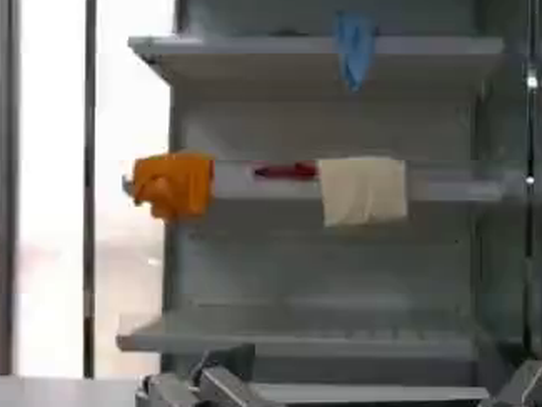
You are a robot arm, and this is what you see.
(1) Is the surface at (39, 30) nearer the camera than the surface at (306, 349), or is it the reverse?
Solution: The surface at (306, 349), by the look of it.
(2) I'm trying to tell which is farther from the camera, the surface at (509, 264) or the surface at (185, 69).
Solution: The surface at (185, 69) is the farther one.
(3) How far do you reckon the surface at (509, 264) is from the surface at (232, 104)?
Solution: Straight line: 0.94 m.
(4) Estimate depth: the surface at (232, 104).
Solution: I'd say 1.73 m.
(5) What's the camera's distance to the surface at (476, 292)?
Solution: Looks like 1.52 m.
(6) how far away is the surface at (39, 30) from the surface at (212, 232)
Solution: Somewhere around 1.02 m.
